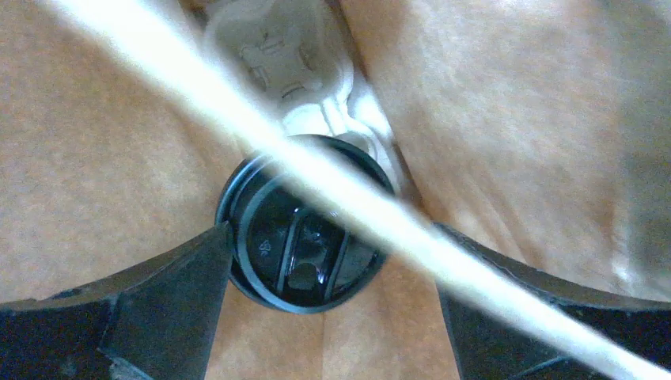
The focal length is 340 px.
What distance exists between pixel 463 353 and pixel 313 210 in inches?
3.08

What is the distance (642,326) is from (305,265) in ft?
0.396

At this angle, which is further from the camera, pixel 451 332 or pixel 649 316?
pixel 451 332

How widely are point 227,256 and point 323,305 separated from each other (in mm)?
48

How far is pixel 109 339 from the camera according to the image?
0.067m

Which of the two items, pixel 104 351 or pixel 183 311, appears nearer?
pixel 104 351

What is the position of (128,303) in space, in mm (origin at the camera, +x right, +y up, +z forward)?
(-44, -24, 74)

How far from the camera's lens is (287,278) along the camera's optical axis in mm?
150

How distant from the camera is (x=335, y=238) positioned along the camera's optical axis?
154 mm

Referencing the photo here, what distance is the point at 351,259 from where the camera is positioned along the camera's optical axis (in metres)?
0.160

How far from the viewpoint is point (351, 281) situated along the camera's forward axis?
162 mm

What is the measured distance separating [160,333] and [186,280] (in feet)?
0.058

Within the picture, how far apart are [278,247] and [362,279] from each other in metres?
0.042

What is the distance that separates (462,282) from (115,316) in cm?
9.6

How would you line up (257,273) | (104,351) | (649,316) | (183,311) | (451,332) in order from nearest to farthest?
(649,316) → (104,351) → (183,311) → (451,332) → (257,273)

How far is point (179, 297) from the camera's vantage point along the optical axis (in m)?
0.097

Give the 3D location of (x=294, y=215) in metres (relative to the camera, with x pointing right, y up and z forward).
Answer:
(-0.017, -0.011, 0.147)

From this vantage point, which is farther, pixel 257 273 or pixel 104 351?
pixel 257 273

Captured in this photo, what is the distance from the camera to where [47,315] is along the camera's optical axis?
5.3 cm

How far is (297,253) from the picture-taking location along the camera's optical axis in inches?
5.93

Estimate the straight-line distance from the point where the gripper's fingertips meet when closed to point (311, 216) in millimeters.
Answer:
10

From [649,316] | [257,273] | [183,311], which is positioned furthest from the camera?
[257,273]

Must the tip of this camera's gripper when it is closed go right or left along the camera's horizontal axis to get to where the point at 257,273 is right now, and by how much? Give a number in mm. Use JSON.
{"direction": "left", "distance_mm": 30}

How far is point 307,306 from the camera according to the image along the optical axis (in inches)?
5.96

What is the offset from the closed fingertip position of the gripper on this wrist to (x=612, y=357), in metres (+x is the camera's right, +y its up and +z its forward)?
(0.048, -0.011, -0.094)

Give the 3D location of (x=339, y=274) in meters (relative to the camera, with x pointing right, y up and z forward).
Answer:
(0.002, -0.039, 0.159)
